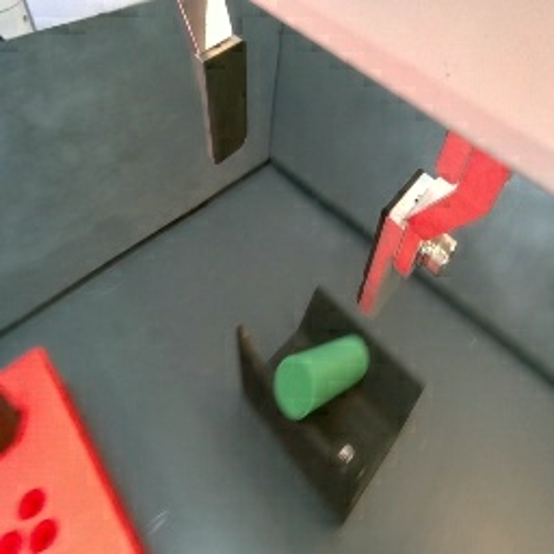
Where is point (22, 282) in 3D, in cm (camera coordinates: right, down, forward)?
(-26.7, 0.2, 36.2)

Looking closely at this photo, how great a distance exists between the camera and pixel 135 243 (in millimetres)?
420

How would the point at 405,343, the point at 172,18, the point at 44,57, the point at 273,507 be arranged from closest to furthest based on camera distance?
the point at 273,507 → the point at 405,343 → the point at 44,57 → the point at 172,18

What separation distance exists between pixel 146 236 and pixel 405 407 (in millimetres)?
330

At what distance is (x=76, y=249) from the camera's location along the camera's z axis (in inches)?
15.27

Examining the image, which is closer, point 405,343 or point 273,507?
point 273,507

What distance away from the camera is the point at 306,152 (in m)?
0.491

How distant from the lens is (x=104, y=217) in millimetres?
404

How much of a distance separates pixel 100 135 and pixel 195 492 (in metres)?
0.324

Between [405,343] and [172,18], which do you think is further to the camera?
[172,18]

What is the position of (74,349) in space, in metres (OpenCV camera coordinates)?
(-0.202, 0.054, 0.347)

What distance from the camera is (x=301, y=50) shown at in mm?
510

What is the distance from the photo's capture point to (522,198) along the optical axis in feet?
1.145

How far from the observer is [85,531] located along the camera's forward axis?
21.3 centimetres

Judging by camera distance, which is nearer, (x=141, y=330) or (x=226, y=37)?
(x=226, y=37)

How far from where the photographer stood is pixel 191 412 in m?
0.311

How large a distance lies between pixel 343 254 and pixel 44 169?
35.3 cm

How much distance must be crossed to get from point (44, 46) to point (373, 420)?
0.459 metres

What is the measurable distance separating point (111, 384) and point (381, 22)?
1.097ft

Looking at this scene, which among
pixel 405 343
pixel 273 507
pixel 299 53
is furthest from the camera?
pixel 299 53

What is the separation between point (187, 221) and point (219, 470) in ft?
0.847

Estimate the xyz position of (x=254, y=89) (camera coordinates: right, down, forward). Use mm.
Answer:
(-24, -216, 512)

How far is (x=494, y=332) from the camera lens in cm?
35.3
